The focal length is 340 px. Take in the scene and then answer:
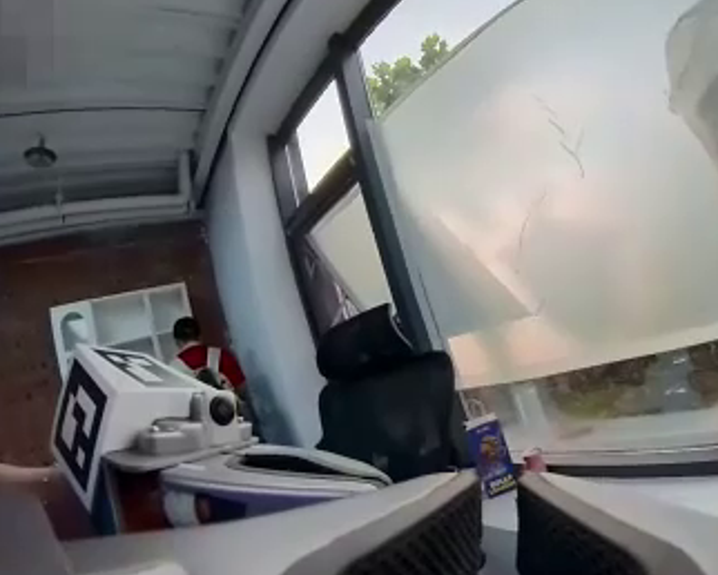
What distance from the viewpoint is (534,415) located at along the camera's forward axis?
1171 mm

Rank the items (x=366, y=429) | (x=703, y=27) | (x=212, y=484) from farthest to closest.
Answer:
(x=366, y=429) > (x=703, y=27) > (x=212, y=484)

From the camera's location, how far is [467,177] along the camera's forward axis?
115.3 cm

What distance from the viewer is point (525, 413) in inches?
47.54

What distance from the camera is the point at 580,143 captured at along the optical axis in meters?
0.778

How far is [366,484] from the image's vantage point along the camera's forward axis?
0.134 m

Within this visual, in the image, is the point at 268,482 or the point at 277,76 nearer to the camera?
the point at 268,482

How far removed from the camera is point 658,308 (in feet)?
2.124

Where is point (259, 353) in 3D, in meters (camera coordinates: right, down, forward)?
(-0.658, 0.417, 2.301)

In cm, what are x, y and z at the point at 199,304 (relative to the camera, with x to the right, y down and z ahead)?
(-133.9, 12.4, 294.2)

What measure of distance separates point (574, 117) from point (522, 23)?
1.316ft

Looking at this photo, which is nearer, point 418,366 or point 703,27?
point 703,27

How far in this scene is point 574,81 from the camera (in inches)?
30.06

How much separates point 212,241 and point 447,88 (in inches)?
93.53

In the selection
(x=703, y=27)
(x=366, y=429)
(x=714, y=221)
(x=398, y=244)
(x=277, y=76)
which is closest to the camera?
(x=703, y=27)

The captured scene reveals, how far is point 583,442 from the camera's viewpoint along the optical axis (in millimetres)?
994

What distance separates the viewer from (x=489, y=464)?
3.334 ft

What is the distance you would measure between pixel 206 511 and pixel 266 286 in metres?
2.076

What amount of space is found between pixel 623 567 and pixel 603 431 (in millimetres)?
1264

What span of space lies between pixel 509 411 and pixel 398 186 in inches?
43.24

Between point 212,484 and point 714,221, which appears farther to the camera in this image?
point 714,221

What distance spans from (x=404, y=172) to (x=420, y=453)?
3.642ft

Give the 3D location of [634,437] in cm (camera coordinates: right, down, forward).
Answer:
(90.2, 52.9, 81.4)
